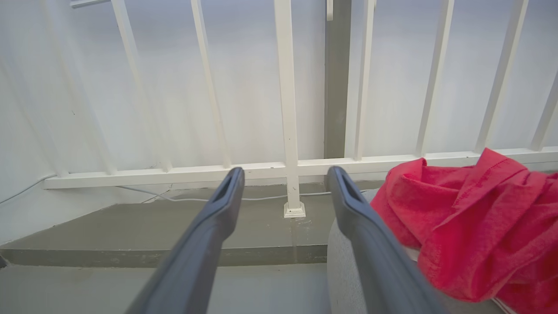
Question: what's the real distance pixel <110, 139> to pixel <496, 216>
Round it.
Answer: 113 cm

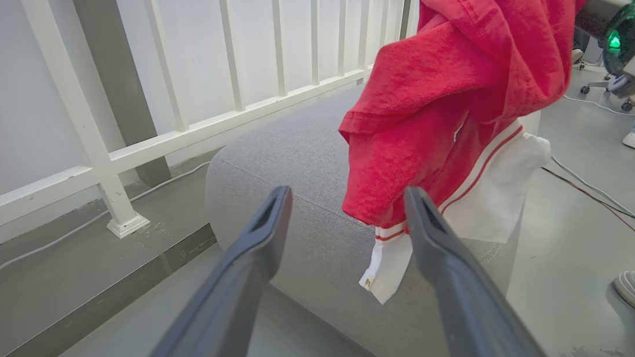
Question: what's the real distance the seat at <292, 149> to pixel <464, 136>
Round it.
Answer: 33 cm

